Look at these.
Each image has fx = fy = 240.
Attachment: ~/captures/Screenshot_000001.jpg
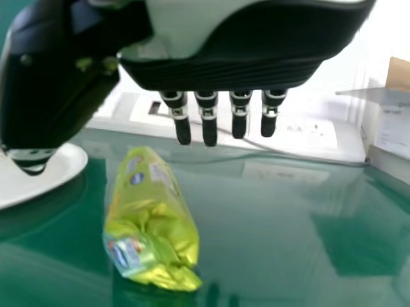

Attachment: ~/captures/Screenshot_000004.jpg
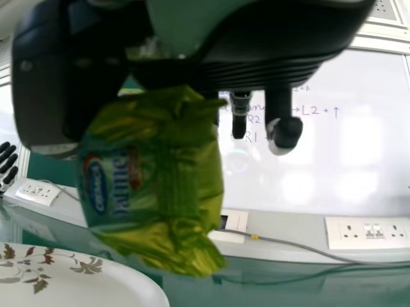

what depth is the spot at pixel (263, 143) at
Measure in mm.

593

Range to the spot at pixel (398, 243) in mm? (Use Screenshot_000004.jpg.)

397

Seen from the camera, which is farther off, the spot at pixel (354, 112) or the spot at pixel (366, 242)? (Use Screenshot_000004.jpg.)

spot at pixel (354, 112)

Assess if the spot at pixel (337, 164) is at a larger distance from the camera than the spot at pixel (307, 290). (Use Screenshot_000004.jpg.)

Yep

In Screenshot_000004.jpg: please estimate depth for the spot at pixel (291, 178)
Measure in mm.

555

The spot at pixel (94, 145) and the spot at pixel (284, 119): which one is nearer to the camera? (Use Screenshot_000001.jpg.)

spot at pixel (94, 145)

